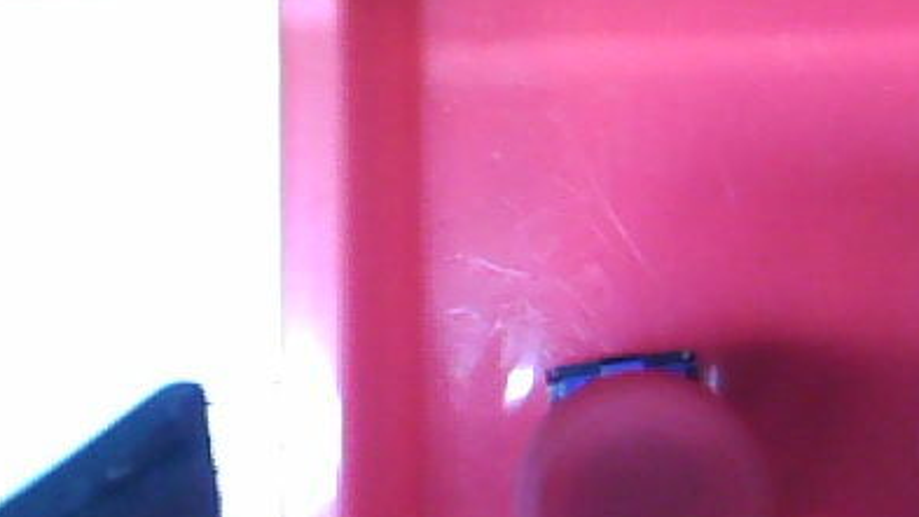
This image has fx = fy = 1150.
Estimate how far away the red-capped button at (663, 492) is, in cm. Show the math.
Real size ≈ 3.6 cm
Endpoints: (517, 492), (768, 492)
Size in pixels = 768 - 517 = 251 px
Distance from the camera = focal length × real size / size in pixels = 1150 × 3.6 / 251 = 16.5 cm
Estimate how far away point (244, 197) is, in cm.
24.7
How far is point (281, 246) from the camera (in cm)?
21.3
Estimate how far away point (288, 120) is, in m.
0.216
